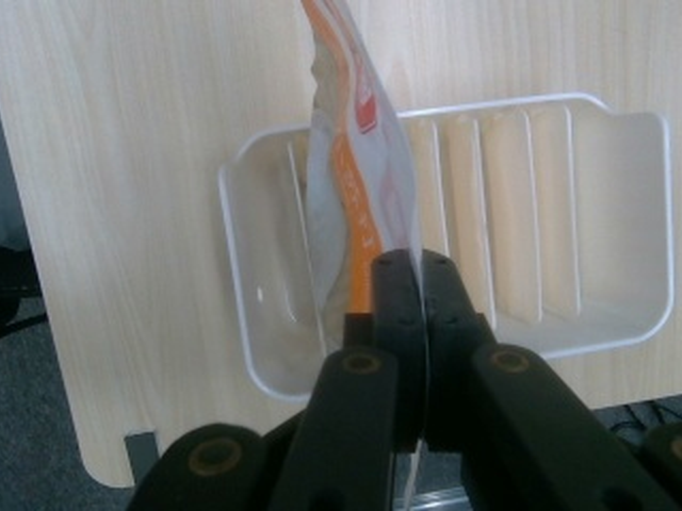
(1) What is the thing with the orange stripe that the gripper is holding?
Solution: A plastic packet
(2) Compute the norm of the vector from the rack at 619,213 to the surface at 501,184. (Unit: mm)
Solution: ~72 millimeters.
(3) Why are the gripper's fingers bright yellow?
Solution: The gripper's fingers aren't yellow; they are black.
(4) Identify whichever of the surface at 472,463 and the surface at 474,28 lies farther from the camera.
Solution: The surface at 474,28.
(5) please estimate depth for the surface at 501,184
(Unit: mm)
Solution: ~286 millimeters.
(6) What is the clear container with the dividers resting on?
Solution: It is resting on a light wood-grain table.
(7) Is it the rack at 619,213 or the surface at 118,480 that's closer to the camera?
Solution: The rack at 619,213.
